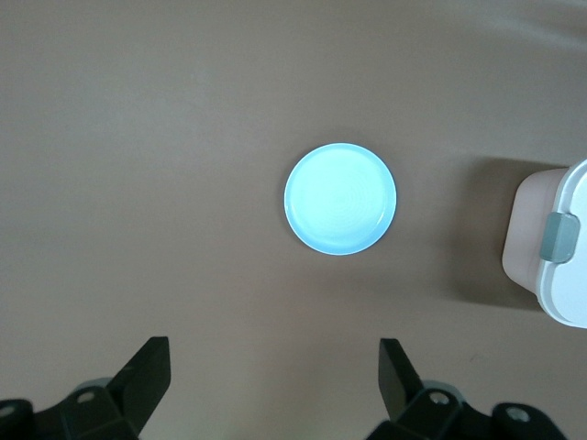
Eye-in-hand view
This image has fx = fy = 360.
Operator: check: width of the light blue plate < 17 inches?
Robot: yes
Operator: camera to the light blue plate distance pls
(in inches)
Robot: 23.5
